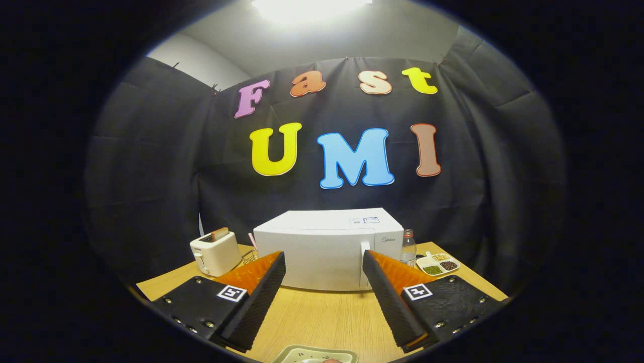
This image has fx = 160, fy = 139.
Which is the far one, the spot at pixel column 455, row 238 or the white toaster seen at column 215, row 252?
spot at pixel column 455, row 238

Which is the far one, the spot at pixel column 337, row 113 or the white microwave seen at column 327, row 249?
spot at pixel column 337, row 113

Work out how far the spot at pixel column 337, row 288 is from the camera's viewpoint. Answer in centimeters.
38.1

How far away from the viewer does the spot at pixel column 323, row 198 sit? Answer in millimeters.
782

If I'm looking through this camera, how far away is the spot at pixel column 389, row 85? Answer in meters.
0.692

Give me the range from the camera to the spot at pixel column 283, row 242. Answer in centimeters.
38.3

